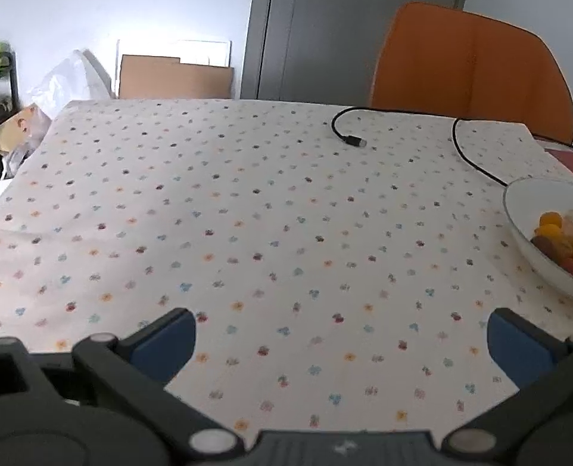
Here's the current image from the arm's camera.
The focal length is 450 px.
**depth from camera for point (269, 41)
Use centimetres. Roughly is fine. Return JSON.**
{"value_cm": 164}

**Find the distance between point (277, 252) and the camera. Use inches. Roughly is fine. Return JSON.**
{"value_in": 13}

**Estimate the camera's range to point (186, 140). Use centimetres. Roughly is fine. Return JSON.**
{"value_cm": 47}

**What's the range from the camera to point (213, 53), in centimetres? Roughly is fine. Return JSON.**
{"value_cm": 164}

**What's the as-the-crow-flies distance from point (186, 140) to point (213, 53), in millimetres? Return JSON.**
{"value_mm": 1323}

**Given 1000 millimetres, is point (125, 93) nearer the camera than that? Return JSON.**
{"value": false}

